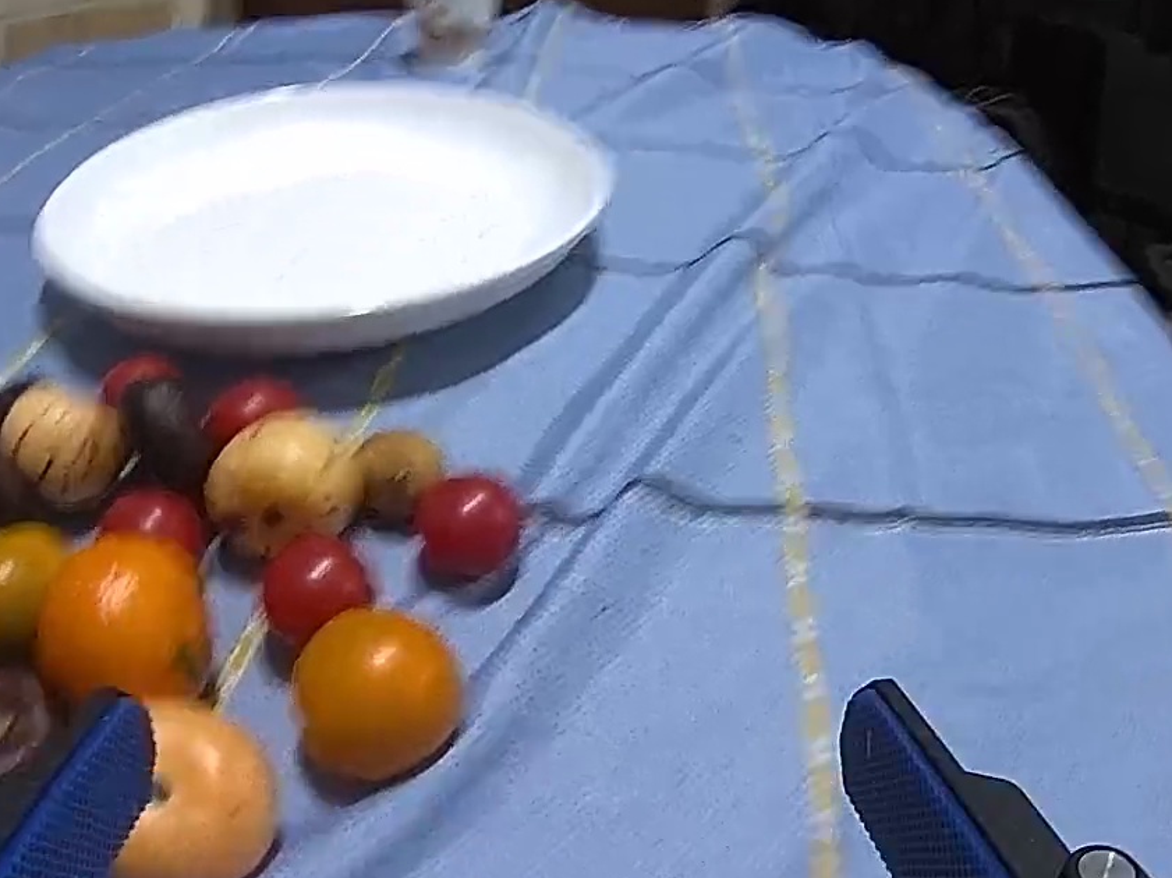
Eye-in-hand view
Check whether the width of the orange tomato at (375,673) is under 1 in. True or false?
false
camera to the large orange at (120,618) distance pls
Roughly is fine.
7 in
